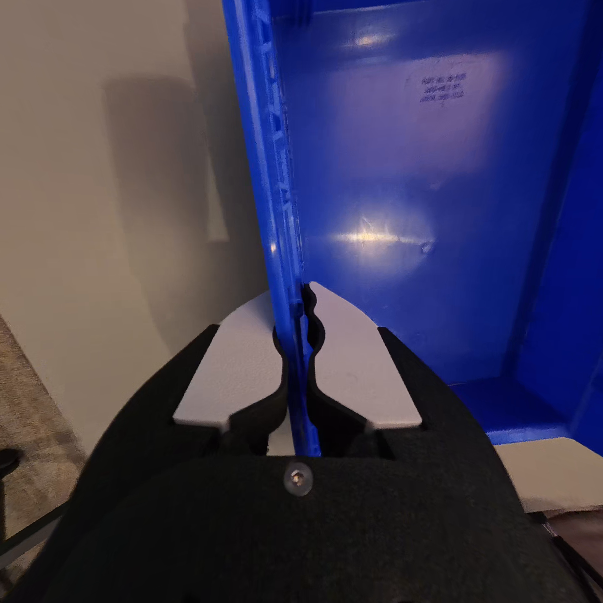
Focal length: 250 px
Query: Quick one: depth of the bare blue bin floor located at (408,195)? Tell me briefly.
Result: The bare blue bin floor located at (408,195) appears at a camera distance of 16.7 centimetres.
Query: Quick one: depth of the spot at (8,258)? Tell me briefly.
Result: The spot at (8,258) appears at a camera distance of 17.0 centimetres.
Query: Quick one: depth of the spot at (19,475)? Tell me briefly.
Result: The spot at (19,475) appears at a camera distance of 125.1 centimetres.
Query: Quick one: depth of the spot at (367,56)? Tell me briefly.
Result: The spot at (367,56) appears at a camera distance of 13.8 centimetres.
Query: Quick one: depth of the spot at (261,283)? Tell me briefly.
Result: The spot at (261,283) appears at a camera distance of 18.8 centimetres.
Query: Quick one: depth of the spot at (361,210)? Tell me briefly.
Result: The spot at (361,210) appears at a camera distance of 16.9 centimetres.
